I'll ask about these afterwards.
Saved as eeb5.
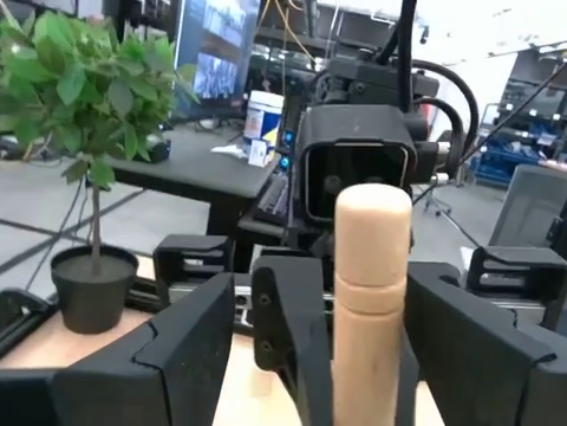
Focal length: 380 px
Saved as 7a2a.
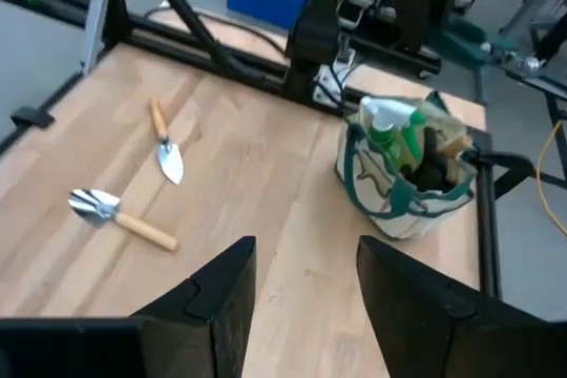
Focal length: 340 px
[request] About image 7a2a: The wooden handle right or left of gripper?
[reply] Left
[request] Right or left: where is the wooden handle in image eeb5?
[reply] Right
